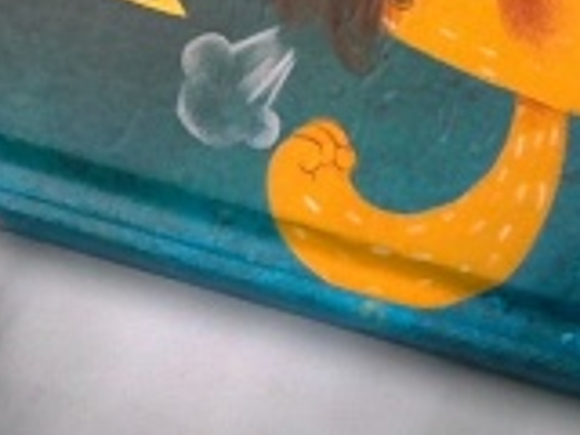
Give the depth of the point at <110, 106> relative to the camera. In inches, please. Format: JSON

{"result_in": 3.7}

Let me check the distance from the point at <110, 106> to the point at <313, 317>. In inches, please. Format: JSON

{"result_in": 1.4}

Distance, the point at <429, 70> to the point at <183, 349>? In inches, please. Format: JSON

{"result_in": 1.8}

